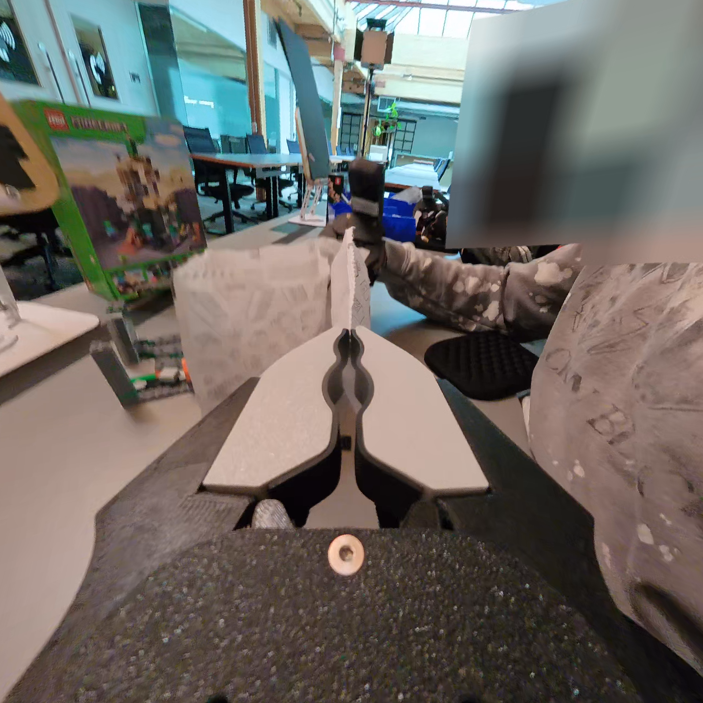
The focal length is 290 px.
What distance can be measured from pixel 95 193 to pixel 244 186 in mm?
3579

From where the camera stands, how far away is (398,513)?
2.80 inches

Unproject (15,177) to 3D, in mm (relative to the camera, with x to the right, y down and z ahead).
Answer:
(-410, -212, 360)

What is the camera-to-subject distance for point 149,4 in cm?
434.8

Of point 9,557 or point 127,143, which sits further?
point 127,143

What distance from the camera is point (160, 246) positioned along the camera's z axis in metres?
0.522

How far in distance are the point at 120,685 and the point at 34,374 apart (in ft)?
1.503

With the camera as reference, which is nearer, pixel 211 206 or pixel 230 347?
pixel 230 347

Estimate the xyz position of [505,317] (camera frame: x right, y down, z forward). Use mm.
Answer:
(263, -58, 502)

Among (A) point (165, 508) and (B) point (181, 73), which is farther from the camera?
(B) point (181, 73)

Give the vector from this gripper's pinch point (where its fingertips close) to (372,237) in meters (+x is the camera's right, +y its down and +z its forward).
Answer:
(0.031, -0.149, 0.265)

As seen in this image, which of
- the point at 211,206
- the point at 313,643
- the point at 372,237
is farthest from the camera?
the point at 211,206

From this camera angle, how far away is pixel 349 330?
0.422 feet

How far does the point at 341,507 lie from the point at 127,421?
0.235 m

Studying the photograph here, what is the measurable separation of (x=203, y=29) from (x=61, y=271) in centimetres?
561.4

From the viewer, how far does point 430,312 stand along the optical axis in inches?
20.81

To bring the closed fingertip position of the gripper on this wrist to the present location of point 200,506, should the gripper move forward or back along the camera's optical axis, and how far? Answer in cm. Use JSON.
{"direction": "back", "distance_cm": 8.4}

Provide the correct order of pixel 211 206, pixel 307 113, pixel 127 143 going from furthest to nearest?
pixel 211 206, pixel 307 113, pixel 127 143

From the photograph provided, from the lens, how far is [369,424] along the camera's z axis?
0.258 feet

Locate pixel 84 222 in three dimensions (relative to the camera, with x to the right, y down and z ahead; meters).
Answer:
(-0.385, -0.187, 0.425)

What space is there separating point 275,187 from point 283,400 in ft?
15.147

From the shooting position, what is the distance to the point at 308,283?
0.758 ft

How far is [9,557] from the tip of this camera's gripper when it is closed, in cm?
28.1

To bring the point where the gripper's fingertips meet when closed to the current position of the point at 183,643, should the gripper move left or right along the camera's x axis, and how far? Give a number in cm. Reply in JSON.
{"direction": "left", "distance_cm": 2.2}

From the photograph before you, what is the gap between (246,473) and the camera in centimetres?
6.6

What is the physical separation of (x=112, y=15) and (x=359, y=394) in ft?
22.988

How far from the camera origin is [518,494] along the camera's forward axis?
0.206ft
